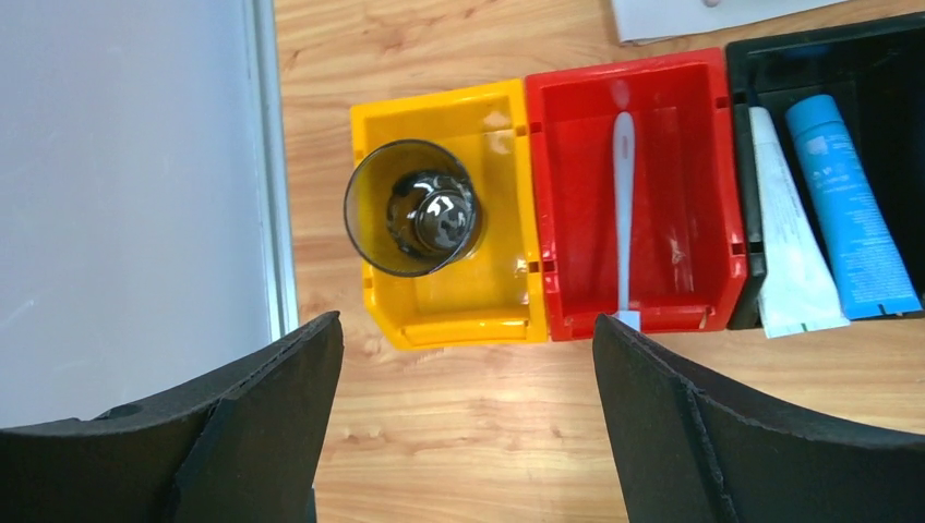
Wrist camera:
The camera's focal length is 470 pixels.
How far ahead of the fingertips, along the gripper's axis, is the toothbrush in mm?
The toothbrush is 219 millimetres ahead.
Could you tell me how far to the left or right the blue tube located at column 868, row 269 is from the fingers in mm?
248 millimetres right, roughly.
If the hand keeps moving straight where it points, how far until the fingertips are level with the blue tube located at column 868, row 269 in mm?
That'd be 101 millimetres.
If I wanted my jaws lined up with the red bin located at column 688, row 271, how far would I slide sideways in mm?
164 millimetres right to line up with the red bin located at column 688, row 271.
Left/right offset of the white tube located at column 797, row 296 with respect to the end effector in mm?
Maybe 208 millimetres right.
Would the gripper have to move left or right to meet the toothbrush?
I'd say right.
the black bin located at column 855, row 62 less than 190 millimetres from the end effector fingertips
No
